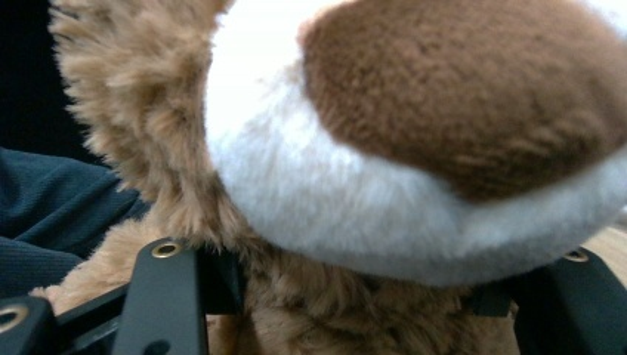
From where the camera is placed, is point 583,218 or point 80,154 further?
point 80,154

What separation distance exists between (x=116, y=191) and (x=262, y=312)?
38.4cm

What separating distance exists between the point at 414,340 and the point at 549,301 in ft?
0.091

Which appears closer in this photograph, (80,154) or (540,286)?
(540,286)

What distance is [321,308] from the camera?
0.227 feet

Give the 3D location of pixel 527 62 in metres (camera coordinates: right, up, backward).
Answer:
(0.029, 0.016, -0.044)

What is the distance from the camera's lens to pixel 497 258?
0.054 metres

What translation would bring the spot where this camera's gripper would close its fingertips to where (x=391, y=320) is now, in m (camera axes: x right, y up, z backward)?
(0.008, -0.025, 0.041)

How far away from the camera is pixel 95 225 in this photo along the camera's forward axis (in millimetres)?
366

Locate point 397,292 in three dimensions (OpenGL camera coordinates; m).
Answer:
(0.018, -0.025, -0.069)

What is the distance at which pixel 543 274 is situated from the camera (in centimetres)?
6.4

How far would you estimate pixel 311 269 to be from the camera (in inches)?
2.68

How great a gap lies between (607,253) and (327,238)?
478 millimetres

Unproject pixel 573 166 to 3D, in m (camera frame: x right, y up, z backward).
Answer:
(0.038, 0.002, -0.047)

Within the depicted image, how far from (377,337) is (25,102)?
134.8cm

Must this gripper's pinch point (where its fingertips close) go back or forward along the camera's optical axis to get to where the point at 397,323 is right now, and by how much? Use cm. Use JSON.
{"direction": "back", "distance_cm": 4.1}

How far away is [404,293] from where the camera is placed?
69mm

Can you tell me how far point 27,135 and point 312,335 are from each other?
4.473 feet

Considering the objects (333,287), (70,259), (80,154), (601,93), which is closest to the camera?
(601,93)

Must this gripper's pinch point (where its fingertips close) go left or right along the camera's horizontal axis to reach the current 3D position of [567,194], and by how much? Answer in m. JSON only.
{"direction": "right", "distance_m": 0.030}

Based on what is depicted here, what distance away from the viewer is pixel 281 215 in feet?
0.188

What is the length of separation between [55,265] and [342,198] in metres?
0.356

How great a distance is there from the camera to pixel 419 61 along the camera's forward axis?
0.046 m

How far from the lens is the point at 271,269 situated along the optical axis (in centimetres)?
7.0

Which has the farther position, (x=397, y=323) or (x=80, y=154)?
(x=80, y=154)

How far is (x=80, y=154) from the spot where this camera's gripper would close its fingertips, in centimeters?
134.4

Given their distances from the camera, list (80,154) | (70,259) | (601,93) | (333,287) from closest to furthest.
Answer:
(601,93), (333,287), (70,259), (80,154)
